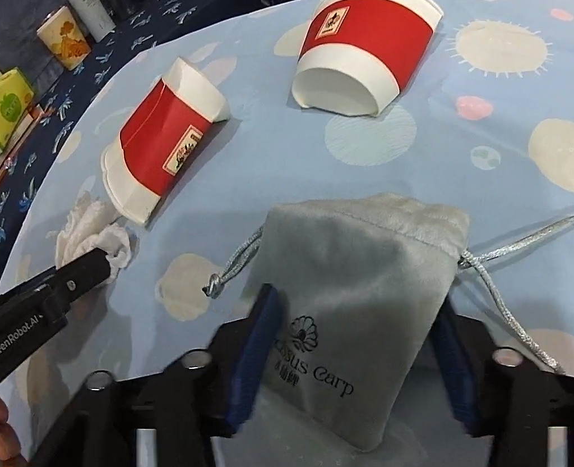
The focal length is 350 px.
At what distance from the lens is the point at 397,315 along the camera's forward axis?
95mm

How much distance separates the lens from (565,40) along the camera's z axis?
0.142 m

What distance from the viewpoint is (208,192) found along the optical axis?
0.610 feet

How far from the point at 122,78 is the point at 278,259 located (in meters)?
0.376

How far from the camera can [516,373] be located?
0.063m

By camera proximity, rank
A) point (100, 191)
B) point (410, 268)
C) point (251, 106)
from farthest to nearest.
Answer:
point (100, 191) > point (251, 106) > point (410, 268)

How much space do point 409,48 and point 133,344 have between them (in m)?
0.213

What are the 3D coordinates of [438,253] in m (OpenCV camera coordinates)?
(0.043, 0.006, 0.094)

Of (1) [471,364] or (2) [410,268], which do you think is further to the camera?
(2) [410,268]

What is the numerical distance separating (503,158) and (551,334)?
8.0 cm

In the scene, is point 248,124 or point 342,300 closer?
point 342,300

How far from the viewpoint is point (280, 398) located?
12.1cm

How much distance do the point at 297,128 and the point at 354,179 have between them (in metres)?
0.050

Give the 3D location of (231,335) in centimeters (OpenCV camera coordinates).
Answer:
(-1.6, 2.9, 9.5)

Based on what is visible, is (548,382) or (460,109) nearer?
(548,382)

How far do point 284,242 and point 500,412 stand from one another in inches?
3.36

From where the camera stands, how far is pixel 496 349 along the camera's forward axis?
0.244 feet

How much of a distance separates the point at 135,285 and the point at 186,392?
122mm

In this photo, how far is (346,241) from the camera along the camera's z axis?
4.17 inches

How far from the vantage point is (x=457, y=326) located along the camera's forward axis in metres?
0.085

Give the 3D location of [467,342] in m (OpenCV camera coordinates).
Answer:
(0.046, 0.030, 0.079)

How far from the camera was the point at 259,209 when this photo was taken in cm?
16.8

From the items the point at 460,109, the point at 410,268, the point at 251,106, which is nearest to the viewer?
the point at 410,268
